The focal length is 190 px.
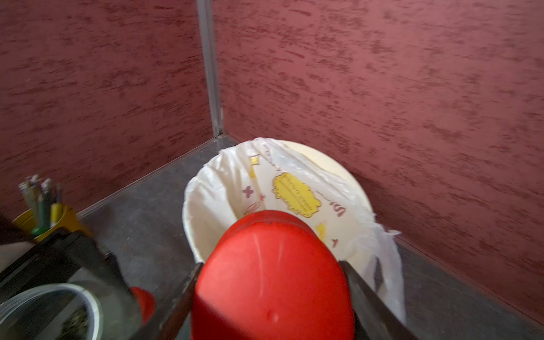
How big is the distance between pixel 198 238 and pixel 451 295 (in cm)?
63.2

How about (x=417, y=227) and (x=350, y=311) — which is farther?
(x=417, y=227)

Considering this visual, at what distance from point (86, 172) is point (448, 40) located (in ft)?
3.057

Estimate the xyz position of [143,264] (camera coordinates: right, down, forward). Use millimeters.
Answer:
(-313, 228, 476)

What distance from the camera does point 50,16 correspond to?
15.88 inches

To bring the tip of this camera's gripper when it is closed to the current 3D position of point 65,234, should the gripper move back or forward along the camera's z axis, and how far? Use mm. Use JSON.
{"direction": "forward", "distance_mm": 100}

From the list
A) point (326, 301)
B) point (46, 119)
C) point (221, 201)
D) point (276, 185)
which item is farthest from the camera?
point (46, 119)

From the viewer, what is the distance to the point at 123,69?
0.541 metres

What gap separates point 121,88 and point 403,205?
2.838ft

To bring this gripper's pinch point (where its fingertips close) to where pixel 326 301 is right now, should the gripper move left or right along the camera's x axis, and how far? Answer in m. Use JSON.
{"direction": "right", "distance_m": 0.022}

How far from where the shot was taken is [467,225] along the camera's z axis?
0.456 m

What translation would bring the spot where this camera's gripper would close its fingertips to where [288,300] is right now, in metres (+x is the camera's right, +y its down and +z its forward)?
(0.007, -0.004, -0.024)

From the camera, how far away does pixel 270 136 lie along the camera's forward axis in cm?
74.3

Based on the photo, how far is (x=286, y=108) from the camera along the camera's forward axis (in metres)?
0.630

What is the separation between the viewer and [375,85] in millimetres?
438

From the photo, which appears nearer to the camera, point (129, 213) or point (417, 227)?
point (417, 227)

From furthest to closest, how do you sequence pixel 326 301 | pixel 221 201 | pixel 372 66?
1. pixel 372 66
2. pixel 221 201
3. pixel 326 301

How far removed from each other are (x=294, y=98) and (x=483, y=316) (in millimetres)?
690

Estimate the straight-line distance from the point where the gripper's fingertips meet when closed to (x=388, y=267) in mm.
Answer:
204

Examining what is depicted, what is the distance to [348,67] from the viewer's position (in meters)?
0.455

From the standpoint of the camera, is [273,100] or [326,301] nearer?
[326,301]

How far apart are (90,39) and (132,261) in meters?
0.520

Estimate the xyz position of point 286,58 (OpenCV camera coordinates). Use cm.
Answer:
(4.9, -28.8, 54.5)

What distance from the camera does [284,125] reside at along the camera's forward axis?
2.202 ft

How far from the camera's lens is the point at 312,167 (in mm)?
336

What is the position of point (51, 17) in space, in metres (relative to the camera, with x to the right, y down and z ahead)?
(-0.463, -0.294, 0.404)

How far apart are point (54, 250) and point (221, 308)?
0.223 meters
